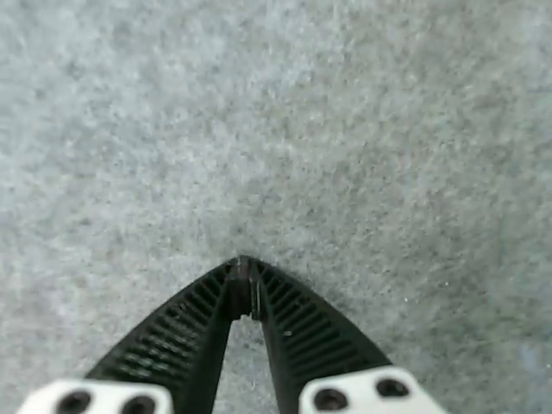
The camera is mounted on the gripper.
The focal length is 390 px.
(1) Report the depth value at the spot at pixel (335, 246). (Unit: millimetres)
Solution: Roughly 119 mm.
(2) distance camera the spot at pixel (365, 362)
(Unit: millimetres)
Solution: Roughly 84 mm.
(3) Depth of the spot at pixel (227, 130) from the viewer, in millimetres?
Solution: Roughly 112 mm.
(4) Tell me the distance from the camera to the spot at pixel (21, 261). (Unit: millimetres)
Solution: Roughly 118 mm.
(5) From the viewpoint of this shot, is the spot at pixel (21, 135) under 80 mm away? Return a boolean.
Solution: False
